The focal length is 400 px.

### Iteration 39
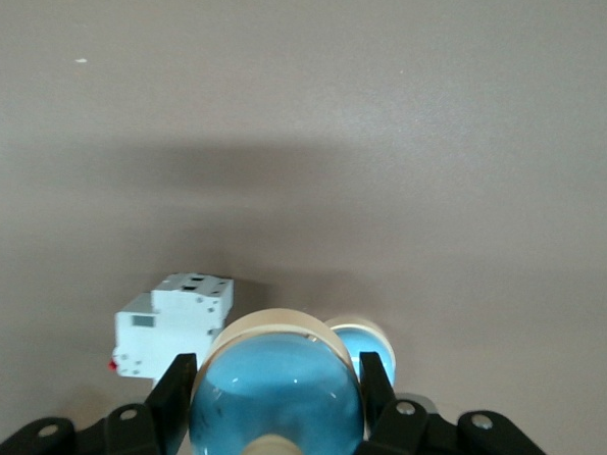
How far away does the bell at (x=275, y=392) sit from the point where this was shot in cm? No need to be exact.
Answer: 12 cm
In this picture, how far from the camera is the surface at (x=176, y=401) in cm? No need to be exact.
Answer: 13 cm
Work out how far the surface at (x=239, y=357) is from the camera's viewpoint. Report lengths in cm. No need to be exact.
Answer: 13 cm

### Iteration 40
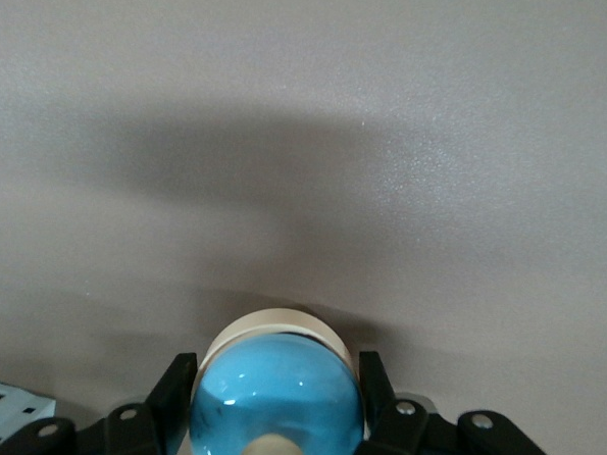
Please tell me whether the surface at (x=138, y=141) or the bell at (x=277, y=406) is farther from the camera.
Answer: the surface at (x=138, y=141)
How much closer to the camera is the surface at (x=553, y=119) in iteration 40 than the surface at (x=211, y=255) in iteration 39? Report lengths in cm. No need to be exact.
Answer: 13 cm
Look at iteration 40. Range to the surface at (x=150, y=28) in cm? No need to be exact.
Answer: 14 cm

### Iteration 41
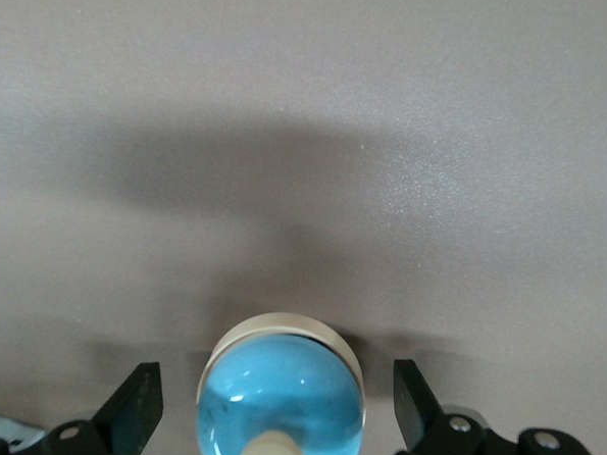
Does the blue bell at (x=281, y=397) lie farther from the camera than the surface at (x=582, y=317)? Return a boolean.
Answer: false
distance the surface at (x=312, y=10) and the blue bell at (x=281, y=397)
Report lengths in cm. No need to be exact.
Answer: 13 cm
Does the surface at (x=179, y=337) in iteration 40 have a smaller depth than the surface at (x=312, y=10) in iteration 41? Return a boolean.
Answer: false
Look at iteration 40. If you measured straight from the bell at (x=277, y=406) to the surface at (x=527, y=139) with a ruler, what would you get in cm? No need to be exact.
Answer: 13 cm
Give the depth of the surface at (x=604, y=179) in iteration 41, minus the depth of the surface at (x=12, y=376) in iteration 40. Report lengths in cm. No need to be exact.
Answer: -3 cm
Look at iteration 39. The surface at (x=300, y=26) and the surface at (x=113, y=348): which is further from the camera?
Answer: the surface at (x=113, y=348)
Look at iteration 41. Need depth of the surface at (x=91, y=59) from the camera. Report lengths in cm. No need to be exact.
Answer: 14 cm
